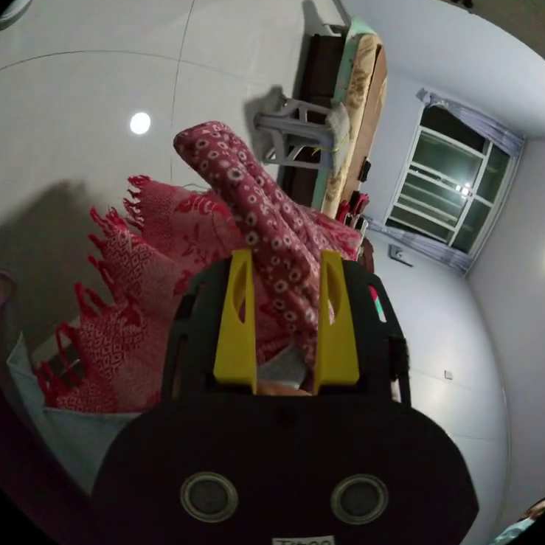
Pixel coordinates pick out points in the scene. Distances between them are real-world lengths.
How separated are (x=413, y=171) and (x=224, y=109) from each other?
13.319 feet

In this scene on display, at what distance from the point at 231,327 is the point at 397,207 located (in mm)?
4845

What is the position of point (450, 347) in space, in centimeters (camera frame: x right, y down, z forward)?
(236.1, 107.0, 206.3)

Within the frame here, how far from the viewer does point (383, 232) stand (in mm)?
4120

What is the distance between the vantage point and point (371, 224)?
4.144 m

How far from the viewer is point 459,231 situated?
3.346 m

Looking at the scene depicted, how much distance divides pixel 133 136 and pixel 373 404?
1.091 m

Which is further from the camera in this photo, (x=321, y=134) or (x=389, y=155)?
(x=389, y=155)

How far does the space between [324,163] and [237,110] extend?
702 mm

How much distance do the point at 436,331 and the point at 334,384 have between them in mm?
3262

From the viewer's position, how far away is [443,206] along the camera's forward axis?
10.935 feet

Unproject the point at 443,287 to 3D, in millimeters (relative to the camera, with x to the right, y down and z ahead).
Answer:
(3244, 342, 3131)

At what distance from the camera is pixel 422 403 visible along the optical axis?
150.6 centimetres

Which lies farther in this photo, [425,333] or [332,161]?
[425,333]

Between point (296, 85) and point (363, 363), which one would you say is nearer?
point (363, 363)

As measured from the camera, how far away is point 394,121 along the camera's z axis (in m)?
2.782

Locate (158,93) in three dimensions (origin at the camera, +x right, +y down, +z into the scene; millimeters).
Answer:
(-537, -791, 636)

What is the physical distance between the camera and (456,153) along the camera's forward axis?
2.639 m

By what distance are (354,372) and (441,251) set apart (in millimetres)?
5205

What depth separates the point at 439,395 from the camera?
1553 millimetres

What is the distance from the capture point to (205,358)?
2.74 inches

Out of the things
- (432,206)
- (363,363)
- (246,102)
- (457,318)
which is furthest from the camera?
(432,206)

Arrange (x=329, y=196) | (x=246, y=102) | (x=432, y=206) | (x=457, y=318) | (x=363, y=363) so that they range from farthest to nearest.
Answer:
(x=432, y=206) > (x=457, y=318) > (x=329, y=196) > (x=246, y=102) > (x=363, y=363)
